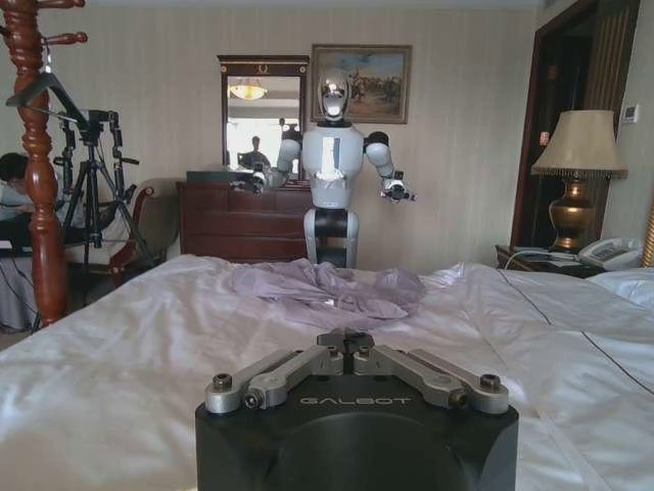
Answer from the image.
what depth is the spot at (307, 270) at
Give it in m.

Approximately 1.32m.

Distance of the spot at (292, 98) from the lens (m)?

Approximately 3.30m.

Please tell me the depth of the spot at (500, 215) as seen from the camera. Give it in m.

Approximately 3.40m.

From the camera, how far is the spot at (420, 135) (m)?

Approximately 3.33m.

